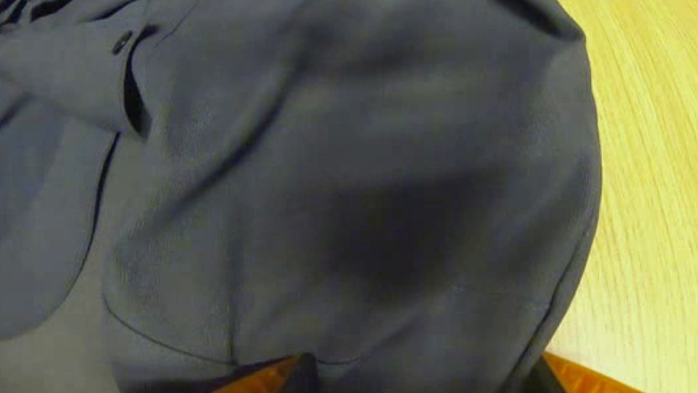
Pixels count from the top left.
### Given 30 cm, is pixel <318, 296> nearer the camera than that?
Yes.

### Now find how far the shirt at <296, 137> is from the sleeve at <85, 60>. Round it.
13 cm.

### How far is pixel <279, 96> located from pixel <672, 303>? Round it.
19 cm.

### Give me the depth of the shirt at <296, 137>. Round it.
17 cm.

